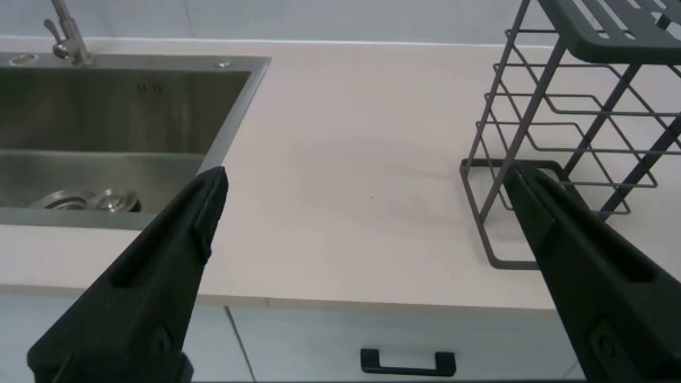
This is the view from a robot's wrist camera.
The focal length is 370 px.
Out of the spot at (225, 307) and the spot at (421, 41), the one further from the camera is the spot at (421, 41).
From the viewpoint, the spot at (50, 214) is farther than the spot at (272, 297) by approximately 69 mm.
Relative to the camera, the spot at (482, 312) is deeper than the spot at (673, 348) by 230 mm.
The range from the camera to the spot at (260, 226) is 353 mm.
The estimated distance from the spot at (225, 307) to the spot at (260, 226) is 80 mm.
